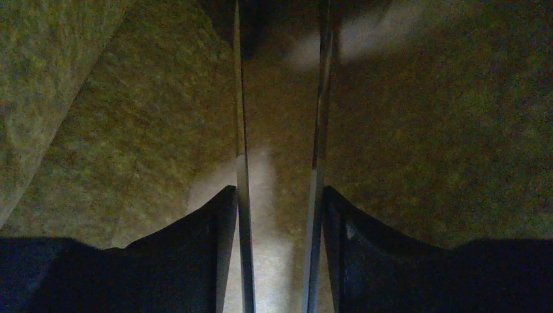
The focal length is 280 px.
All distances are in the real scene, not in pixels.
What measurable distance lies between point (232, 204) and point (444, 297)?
100 millimetres

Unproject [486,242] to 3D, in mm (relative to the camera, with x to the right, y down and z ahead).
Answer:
(25, 10, 35)

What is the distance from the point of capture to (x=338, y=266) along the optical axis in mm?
102

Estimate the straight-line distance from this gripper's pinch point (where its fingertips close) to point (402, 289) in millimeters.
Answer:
98

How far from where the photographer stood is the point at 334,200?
4.63 inches

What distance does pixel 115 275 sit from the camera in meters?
0.046

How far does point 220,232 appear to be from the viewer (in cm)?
10.7

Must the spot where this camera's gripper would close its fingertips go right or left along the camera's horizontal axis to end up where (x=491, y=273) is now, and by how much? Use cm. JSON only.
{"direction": "right", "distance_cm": 2.7}

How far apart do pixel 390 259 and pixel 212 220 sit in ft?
0.202

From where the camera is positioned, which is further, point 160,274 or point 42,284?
point 160,274

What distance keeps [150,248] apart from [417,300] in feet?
0.193

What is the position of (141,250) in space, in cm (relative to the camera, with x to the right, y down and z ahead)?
(-3.3, 2.1, 6.6)

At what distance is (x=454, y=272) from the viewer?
0.040 metres

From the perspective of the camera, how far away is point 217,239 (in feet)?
0.330

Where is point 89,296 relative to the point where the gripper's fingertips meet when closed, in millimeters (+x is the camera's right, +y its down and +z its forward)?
(-26, 4, -110)

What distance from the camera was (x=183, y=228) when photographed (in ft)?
0.286

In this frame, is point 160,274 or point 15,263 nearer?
point 15,263

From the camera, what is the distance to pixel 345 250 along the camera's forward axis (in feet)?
0.304

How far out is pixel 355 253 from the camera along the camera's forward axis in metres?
0.081

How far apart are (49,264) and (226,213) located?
84 mm

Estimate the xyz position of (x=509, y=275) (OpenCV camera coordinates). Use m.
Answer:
(0.026, 0.013, 0.032)

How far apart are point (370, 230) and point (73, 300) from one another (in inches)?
2.91
